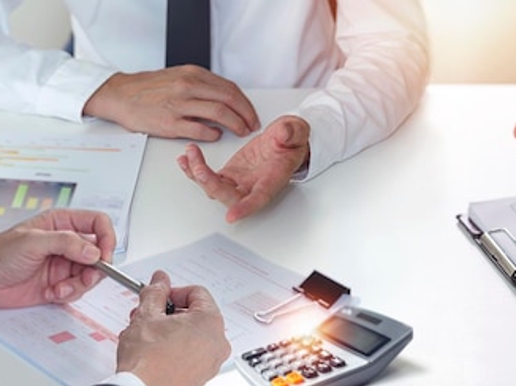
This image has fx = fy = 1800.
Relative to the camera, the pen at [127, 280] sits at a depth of 1.49 meters.
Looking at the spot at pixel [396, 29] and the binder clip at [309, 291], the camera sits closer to the binder clip at [309, 291].
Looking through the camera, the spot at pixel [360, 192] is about 1.71 meters away.
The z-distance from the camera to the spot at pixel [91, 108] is 1.84 meters.
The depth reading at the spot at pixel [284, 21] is 2.00 meters.
